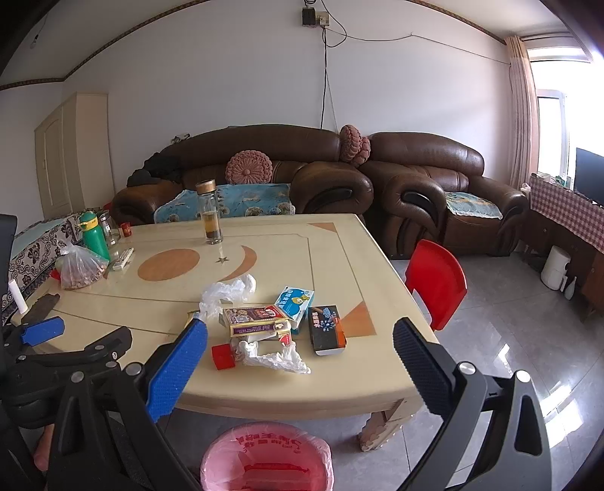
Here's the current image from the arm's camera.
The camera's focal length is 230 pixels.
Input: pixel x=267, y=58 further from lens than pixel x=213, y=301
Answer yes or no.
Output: Yes
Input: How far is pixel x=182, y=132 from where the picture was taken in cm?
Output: Approximately 183.1 centimeters
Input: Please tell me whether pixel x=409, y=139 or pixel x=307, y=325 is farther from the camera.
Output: Pixel x=409, y=139
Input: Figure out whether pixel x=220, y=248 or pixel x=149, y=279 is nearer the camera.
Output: Pixel x=149, y=279
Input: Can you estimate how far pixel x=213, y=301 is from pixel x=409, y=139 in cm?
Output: Approximately 204.1 centimeters
